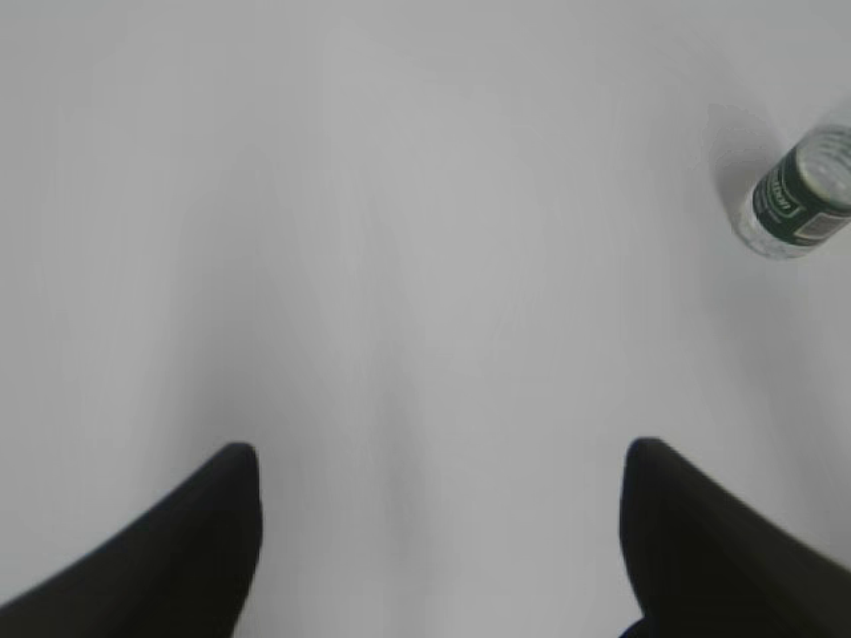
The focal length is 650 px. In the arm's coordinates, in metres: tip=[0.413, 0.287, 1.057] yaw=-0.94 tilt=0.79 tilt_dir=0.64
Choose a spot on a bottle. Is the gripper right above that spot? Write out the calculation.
Bottle: pixel (795, 206)
Going straight down, the gripper lands at: (436, 565)
Gap right in the image ≈ 0.234 m
Gap up in the image ≈ 0.217 m
Image right, in the arm's axes = (cos(yaw), sin(yaw)) = (cos(-0.94), sin(-0.94)) = (0.590, -0.808)
Image up, in the arm's axes = (-sin(yaw), cos(yaw)) = (0.808, 0.590)
Move = gap right * image right + gap up * image up = 0.234 * (0.590, -0.808) + 0.217 * (0.808, 0.590) = (0.313, -0.061) m
New position = tip + move = (0.413, 0.287) + (0.313, -0.061) = (0.726, 0.226) m
Length of the move = sqrt(0.313^2 + (-0.061)^2) = 0.319 m
Lined up (within 0.02 m)? 0.319 >= 0.02, so no
